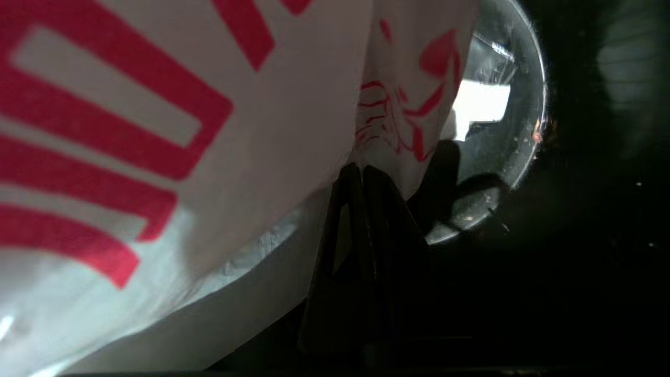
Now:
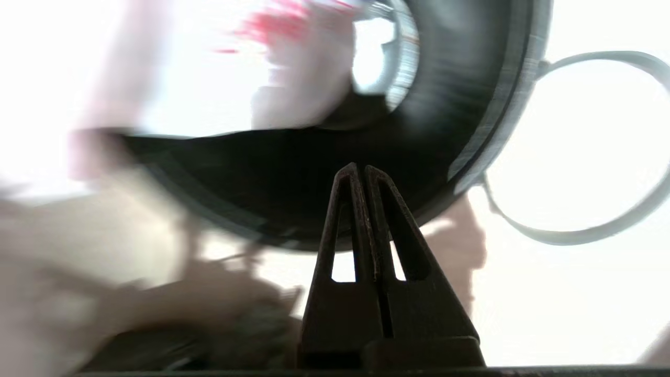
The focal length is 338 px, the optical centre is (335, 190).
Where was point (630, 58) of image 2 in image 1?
out of view
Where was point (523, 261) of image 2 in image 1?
out of view
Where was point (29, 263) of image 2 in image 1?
out of view
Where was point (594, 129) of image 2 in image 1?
out of view
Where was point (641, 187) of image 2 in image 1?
out of view
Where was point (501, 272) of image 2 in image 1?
out of view
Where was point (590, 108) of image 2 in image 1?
out of view
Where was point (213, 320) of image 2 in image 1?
out of view
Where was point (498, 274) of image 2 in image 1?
out of view
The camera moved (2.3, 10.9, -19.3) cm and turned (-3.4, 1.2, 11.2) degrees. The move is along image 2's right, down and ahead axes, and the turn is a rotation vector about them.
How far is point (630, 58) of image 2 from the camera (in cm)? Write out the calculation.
In image 1: out of view, so can't triangulate
Depth by eye ~ 39.1 cm
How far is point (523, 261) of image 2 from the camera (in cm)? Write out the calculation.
In image 1: out of view, so can't triangulate
Depth by eye ~ 49.1 cm
